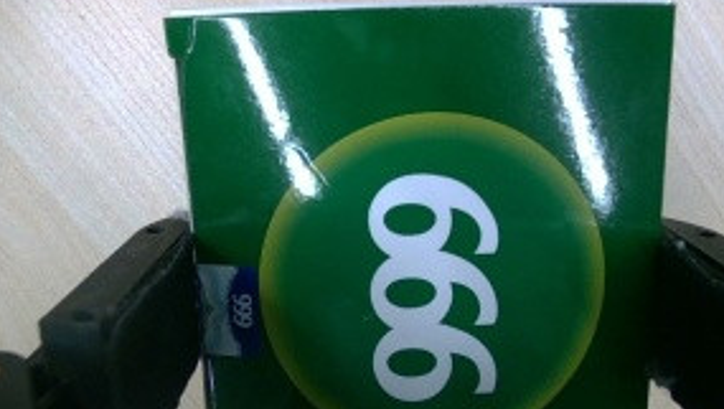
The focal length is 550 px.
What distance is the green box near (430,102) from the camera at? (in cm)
I'd estimate 7.9cm.

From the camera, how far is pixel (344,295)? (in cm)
The camera is 8.4cm from pixel (344,295).

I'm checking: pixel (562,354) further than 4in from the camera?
No.

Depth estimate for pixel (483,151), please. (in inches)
About 3.1in from the camera.

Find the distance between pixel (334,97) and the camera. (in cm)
Pixel (334,97) sits about 7.9cm away.

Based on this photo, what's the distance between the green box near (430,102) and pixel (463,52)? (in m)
Just about 0.008m.

